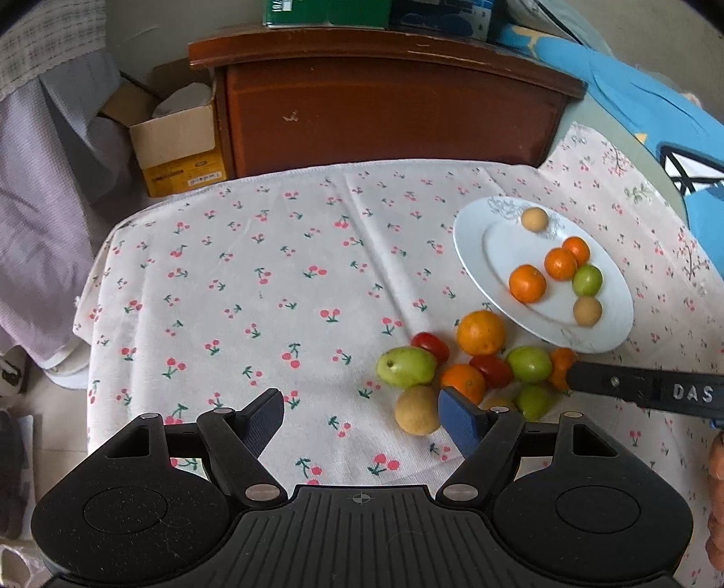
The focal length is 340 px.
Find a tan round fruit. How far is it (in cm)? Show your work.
Pixel: (417, 410)
Edges: (414, 385), (418, 436)
Apparent span = √((418 - 414)² + (436 - 385)²) = 51 px
Real span ≈ 3.0 cm
Depth = focal length × real span / apparent span = 340 × 3.0 / 51 = 20.0 cm
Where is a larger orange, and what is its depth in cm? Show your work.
Pixel: (480, 333)
Edges: (477, 310), (483, 355)
Apparent span = √((483 - 477)² + (355 - 310)²) = 45 px
Real span ≈ 3.0 cm
Depth = focal length × real span / apparent span = 340 × 3.0 / 45 = 22.7 cm
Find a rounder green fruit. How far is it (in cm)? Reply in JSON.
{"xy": [528, 364], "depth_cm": 20.1}
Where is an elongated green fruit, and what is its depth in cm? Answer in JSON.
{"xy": [406, 365], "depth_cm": 19.7}
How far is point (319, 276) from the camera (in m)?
0.265
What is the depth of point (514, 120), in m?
0.367
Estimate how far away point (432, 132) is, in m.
0.362
